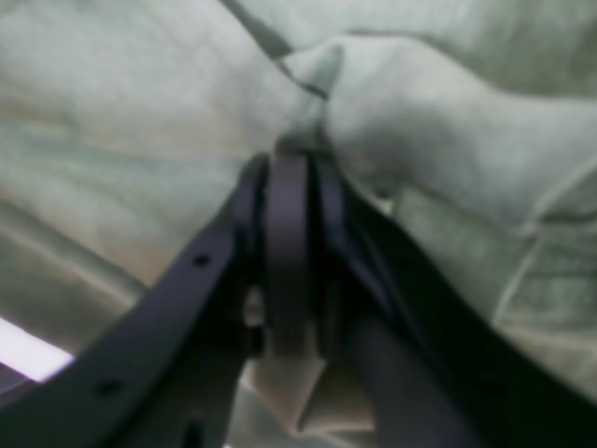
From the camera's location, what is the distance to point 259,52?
12.0cm

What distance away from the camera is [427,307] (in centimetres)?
7.2

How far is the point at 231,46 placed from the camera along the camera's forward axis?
0.400ft

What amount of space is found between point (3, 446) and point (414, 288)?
0.057m

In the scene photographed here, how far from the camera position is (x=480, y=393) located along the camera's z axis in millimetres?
57

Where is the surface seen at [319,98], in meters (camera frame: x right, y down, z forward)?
(0.005, -0.030, 0.116)

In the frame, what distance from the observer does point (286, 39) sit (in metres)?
0.119

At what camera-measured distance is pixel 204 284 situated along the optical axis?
7.8 centimetres

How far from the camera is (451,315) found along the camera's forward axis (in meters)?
0.071

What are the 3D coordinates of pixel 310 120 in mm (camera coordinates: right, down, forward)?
(3, -25, 117)

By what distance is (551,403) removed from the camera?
5.6 cm

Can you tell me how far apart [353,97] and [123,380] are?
0.079 meters

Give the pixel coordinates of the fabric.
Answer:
(532, 161)
